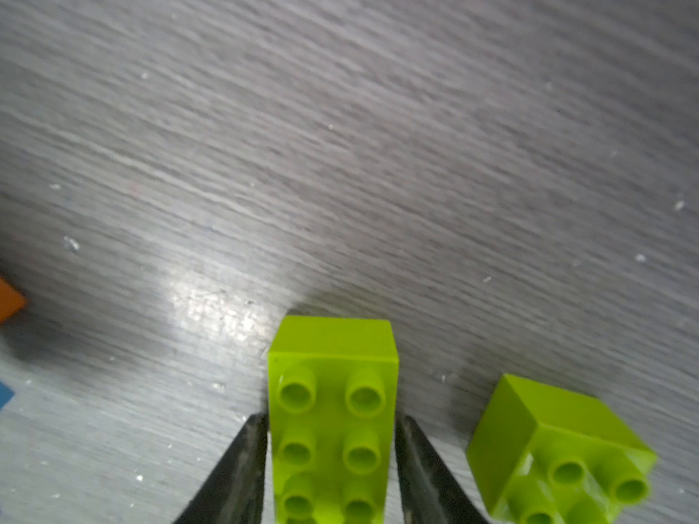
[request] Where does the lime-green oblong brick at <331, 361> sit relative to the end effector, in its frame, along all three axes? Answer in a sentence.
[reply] Relative to the gripper's fingertips, the lime-green oblong brick at <331, 361> is positioned 0.8 centimetres to the left, 3.7 centimetres up and 0.9 centimetres back.
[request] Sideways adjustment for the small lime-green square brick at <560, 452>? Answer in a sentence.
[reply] Measured sideways from the fingers, the position of the small lime-green square brick at <560, 452> is 4.8 centimetres to the right.
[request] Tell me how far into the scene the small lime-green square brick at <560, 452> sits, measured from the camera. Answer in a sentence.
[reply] The distance from the camera to the small lime-green square brick at <560, 452> is 7.3 centimetres.
